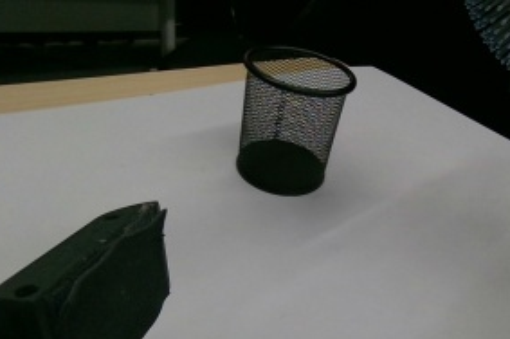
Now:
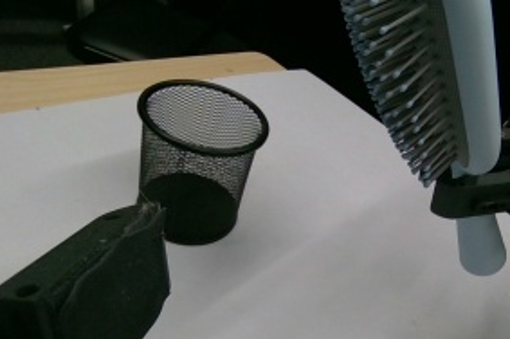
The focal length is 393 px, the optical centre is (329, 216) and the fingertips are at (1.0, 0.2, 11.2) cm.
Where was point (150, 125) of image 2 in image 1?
[257, 72]
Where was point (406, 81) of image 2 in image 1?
out of view
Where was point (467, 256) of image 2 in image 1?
out of view
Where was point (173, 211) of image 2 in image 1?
[269, 166]
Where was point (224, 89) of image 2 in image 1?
[316, 55]
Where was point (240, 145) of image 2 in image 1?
[332, 88]
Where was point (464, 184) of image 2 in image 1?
out of view
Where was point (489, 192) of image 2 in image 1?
out of view
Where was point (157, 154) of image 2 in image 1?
[259, 108]
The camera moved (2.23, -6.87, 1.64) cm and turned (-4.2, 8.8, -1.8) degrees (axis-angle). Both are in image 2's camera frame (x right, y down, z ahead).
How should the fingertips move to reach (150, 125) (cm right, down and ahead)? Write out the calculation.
In image 1: (257, 72)
Lens distortion: small
Without the rotation = (257, 72) rotated by (4.2, -8.8, 1.8) degrees = (194, 28)
Parallax in y = 28 - 125 = -97 px
Pixels from centre = 28 - 216 = -188 px
Depth = (focal length * move down - pixels from centre * move ahead) / parallax = (393 * (-6.87) - (-188) * 1.64) / (-97) = (-2699.91 - (-308.32)) / (-97) = -2391.59 / (-97) = 24.7 cm
Right of the camera = (x - centre x) * depth / focal length = (150 - 329) * 24.7 / 393 = -11.3 cm
Down from the camera = (y - centre y) * depth / focal length = (125 - 216) * 24.7 / 393 = -5.7 cm
From the fingertips = (right, down, depth) - fingertips = (-11.3, -5.7, 24.7) - (1.0, 0.2, 11.2) = (-12.3, -5.9, 13.5) cm
If I closed now, would that point be between the fingertips? no
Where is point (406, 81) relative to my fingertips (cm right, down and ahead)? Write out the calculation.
In image 1: out of view, so can't triangulate
Depth ~ 15.1 cm
Right of the camera = (x - centre x) * depth / focal length = (406 - 329) * 15.1 / 393 = 3.0 cm
Down from the camera = (y - centre y) * depth / focal length = (81 - 216) * 15.1 / 393 = -5.2 cm
From the fingertips = (right, down, depth) - fingertips = (3.0, -5.2, 15.1) - (1.0, 0.2, 11.2) = (2.0, -5.4, 3.9) cm
If I closed now, would that point be between the fingertips? no
